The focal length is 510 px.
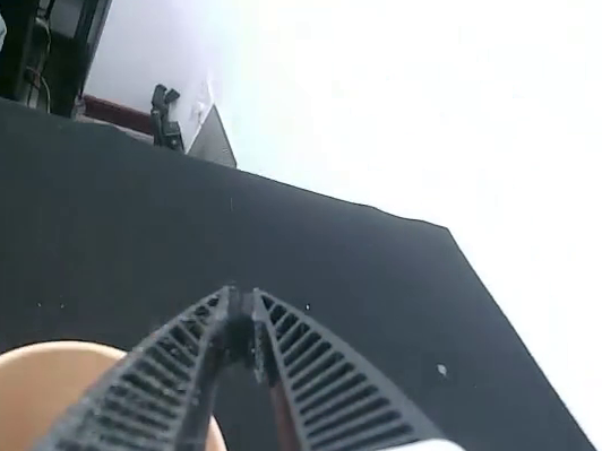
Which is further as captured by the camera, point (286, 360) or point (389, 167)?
point (389, 167)

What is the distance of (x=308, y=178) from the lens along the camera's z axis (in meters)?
0.840

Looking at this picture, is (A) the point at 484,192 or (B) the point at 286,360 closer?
(B) the point at 286,360

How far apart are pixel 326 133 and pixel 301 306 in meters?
0.515

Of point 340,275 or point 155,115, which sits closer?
point 340,275

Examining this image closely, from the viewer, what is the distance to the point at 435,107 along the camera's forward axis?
682 millimetres

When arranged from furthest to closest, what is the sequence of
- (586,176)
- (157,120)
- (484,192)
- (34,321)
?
(157,120)
(484,192)
(586,176)
(34,321)

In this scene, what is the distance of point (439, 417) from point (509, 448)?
0.202 ft

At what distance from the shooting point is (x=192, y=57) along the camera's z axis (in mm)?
1250

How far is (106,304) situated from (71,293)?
0.064 feet

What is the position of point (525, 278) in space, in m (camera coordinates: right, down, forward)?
(0.229, 0.054, 0.532)

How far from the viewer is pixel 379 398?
0.309 ft

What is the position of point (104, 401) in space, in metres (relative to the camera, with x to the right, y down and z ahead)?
(-0.035, 0.031, 0.090)

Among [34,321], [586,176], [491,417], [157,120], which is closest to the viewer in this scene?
[34,321]

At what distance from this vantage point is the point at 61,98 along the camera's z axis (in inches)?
48.65

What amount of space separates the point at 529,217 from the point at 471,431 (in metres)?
0.268

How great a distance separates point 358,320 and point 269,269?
7.8 cm

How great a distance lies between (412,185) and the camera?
67.5cm

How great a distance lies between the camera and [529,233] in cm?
54.2

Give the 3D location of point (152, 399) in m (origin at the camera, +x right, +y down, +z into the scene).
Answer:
(-0.027, 0.032, 0.093)

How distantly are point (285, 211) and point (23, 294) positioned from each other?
0.751 feet

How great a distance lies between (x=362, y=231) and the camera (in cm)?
48.9

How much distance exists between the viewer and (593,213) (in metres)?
0.503
